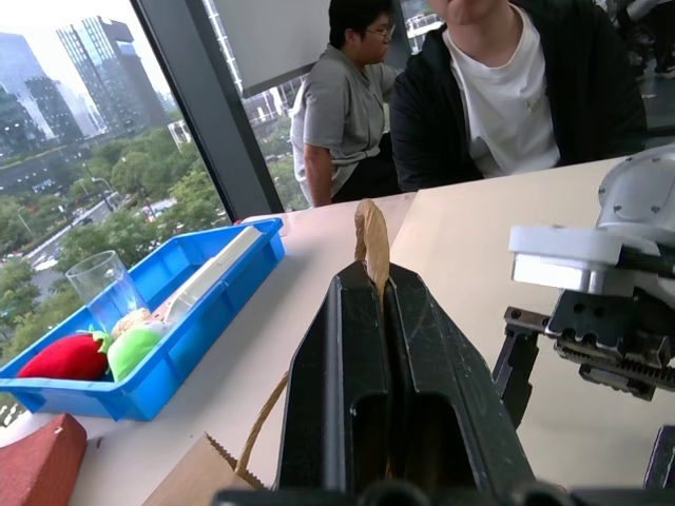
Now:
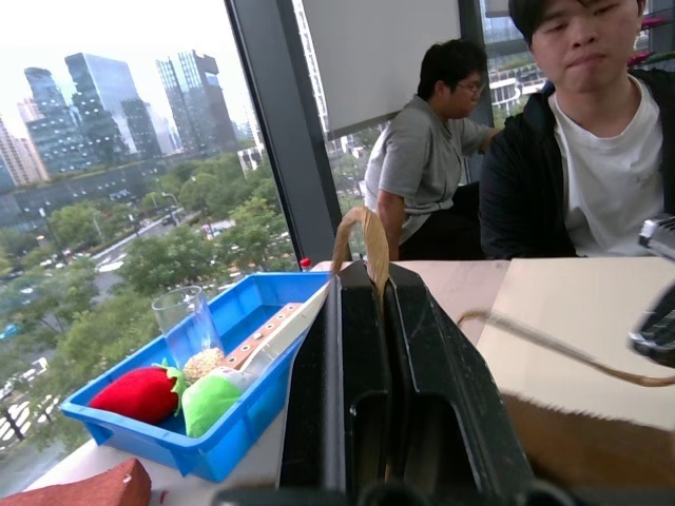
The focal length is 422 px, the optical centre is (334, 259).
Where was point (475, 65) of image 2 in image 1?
[381, 8]
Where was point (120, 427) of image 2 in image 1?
[47, 388]
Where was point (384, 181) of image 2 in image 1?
[308, 135]
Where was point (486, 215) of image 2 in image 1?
[400, 155]
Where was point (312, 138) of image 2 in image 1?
[228, 100]
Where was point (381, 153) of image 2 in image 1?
[301, 107]
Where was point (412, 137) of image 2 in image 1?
[330, 87]
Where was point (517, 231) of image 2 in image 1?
[429, 166]
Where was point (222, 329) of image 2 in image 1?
[149, 292]
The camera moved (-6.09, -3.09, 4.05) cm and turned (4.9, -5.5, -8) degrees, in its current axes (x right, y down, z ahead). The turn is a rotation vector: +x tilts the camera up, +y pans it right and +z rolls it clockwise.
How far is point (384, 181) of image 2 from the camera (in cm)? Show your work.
In image 1: (308, 135)
Lens distortion: small
Corrected for the turn = (308, 135) rotated by (-4.9, 5.5, 8) degrees = (363, 174)
Disparity in x = 363 − 384 = -21 px
Pixels from centre = 363 − 334 = 29 px
Depth = (focal length × move right − pixels from centre × move ahead) ÷ disparity = (422 × (-6.09) − 29 × 4.05) ÷ (-21) = (-2569.98 − 117.45) ÷ (-21) = -2687.43 ÷ (-21) = 128.0 cm
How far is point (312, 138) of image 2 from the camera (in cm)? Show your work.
In image 1: (228, 100)
Lens distortion: small
Corrected for the turn = (228, 100) rotated by (-4.9, 5.5, 8) degrees = (292, 132)
Disparity in x = 292 − 312 = -20 px
Pixels from centre = 292 − 334 = -42 px
Depth = (focal length × move right − pixels from centre × move ahead) ÷ disparity = (422 × (-6.09) − (-42) × 4.05) ÷ (-20) = (-2569.98 − (-170.1)) ÷ (-20) = -2399.88 ÷ (-20) = 120.0 cm
